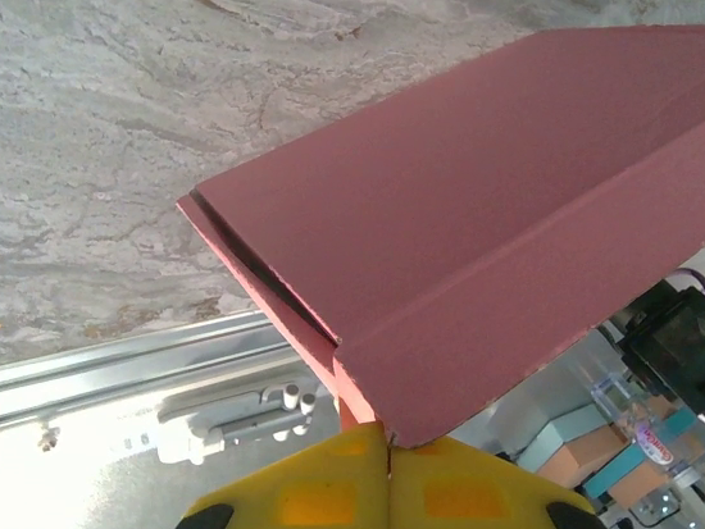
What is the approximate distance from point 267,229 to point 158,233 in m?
0.133

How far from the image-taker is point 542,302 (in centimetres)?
9.1

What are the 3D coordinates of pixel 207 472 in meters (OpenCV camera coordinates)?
(-0.125, 0.179, 0.440)

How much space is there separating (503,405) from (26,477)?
21.11 inches

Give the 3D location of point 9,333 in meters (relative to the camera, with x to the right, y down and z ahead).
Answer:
(-0.168, 0.034, 0.253)

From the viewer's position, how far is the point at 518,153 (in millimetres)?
125

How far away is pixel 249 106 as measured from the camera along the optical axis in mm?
220

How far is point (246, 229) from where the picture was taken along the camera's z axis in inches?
5.52

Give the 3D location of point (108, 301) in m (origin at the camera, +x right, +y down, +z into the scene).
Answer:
(-0.125, 0.019, 0.264)

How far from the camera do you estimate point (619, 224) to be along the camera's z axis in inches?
3.86

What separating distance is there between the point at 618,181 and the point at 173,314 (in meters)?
0.249

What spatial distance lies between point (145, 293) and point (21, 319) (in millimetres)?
56

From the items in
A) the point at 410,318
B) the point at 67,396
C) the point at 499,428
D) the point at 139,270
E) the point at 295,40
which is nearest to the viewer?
the point at 410,318

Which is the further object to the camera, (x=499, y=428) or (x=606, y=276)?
(x=499, y=428)

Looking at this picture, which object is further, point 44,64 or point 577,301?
point 44,64

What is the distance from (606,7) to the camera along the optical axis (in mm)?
261

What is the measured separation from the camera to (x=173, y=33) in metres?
0.187

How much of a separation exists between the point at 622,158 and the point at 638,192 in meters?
0.010

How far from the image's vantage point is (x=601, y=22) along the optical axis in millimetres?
267

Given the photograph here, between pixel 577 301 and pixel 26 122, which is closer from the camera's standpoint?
pixel 577 301

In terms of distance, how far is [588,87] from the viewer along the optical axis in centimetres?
14.8

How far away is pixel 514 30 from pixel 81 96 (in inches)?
7.84

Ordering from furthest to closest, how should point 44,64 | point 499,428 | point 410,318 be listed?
1. point 499,428
2. point 44,64
3. point 410,318
